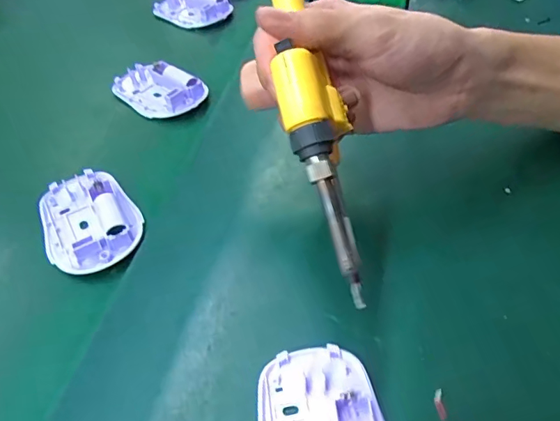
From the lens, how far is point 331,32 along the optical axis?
0.709 ft

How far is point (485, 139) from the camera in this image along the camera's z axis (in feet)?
1.089

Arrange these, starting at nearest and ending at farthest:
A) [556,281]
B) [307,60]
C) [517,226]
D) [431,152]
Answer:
[307,60], [556,281], [517,226], [431,152]

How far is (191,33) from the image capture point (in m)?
0.490

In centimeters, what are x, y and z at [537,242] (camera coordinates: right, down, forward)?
(15.9, 2.0, 28.4)

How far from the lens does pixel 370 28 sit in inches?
8.69

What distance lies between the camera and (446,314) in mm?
252

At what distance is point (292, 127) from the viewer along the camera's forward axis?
0.201 meters

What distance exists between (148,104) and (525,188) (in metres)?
0.304

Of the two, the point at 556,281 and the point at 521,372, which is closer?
the point at 521,372

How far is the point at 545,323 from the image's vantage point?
24.4cm

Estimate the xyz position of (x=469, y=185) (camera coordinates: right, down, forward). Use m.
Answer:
(0.131, -0.017, 0.317)

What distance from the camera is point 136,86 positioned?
1.375ft

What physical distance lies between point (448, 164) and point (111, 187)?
240 mm

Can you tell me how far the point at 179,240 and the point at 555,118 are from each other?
25.5 cm

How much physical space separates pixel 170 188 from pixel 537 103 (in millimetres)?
247

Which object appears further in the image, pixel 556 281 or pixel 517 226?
pixel 517 226

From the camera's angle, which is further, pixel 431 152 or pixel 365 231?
pixel 431 152

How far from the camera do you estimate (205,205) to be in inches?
12.50

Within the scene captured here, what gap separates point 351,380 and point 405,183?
14.7 cm

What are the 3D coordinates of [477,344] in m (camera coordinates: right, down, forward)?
(0.104, 0.071, 0.242)

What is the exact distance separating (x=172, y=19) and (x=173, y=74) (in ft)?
0.441

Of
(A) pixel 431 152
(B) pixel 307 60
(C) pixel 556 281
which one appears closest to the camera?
(B) pixel 307 60
